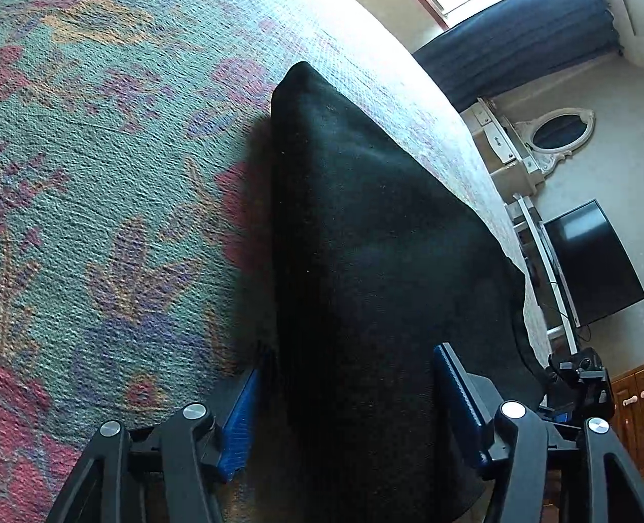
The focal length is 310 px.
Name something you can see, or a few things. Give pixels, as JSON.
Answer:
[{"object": "black knit pants", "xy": [378, 287]}, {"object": "floral quilted bed", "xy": [74, 185]}]

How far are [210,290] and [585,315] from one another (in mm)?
2014

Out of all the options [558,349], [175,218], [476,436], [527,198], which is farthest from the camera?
[527,198]

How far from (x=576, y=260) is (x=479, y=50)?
2.16 metres

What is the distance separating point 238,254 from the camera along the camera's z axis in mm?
144

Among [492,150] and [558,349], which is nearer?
[558,349]

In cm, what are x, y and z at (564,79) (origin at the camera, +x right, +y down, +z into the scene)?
(256.5, -205.8, 219.2)

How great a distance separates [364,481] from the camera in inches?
3.39

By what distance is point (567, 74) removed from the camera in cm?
213.1

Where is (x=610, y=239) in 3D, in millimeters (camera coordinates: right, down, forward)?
(1839, -165, 1364)

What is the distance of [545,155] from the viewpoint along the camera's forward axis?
7.142ft

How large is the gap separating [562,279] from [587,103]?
209.1cm

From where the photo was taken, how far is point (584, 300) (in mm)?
1369

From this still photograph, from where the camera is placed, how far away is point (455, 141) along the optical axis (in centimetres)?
78.2

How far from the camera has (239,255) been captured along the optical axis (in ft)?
0.47

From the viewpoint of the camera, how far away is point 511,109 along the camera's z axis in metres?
2.66

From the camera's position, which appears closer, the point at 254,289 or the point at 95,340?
the point at 95,340

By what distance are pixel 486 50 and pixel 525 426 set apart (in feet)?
10.94
